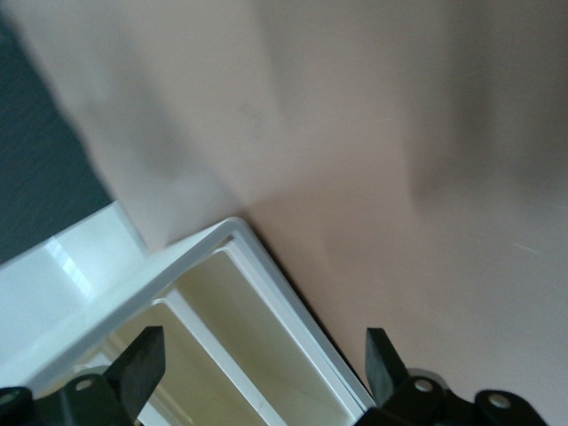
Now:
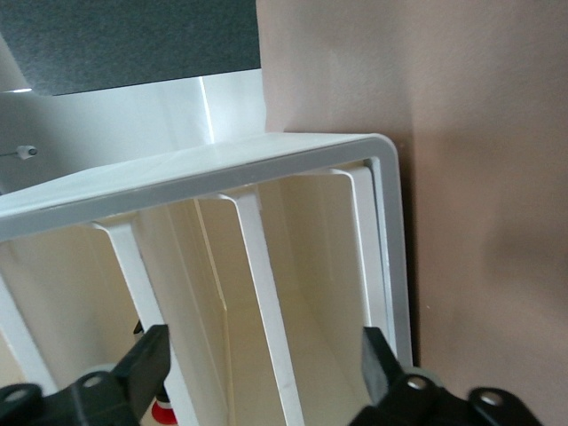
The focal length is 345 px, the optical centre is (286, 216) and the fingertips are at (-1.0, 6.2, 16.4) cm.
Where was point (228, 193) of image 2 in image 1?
[158, 297]
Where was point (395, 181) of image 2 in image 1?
[255, 239]
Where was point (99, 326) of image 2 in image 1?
out of view
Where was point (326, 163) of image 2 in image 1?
[206, 250]
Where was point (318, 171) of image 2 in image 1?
[204, 257]
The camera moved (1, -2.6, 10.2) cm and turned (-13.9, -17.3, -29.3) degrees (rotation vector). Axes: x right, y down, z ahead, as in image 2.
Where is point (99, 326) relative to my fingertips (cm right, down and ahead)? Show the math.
In image 1: out of view, so can't triangulate
Estimated depth ~ 25.1 cm
Right of the camera ~ -13.8 cm
Down from the camera ~ 8.0 cm
Offset = (right, down, depth) - fingertips = (-13.8, 8.0, 25.1) - (-1.0, 6.2, 16.4) = (-12.8, 1.8, 8.7) cm
Between the fingers? no
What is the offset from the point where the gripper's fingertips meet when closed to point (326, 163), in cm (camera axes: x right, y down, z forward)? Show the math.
In image 1: (206, 250)
Lens distortion: small, but the parallax is too slight for a reliable depth
Estimated depth ~ 18.3 cm
Right of the camera = (x - centre x) * depth / focal length = (326 - 286) * 18.3 / 345 = 2.1 cm
Down from the camera = (y - centre y) * depth / focal length = (163 - 216) * 18.3 / 345 = -2.8 cm
Offset = (right, down, depth) - fingertips = (2.1, -2.8, 18.3) - (-1.0, 6.2, 16.4) = (3.1, -9.0, 1.9) cm
Between the fingers? no
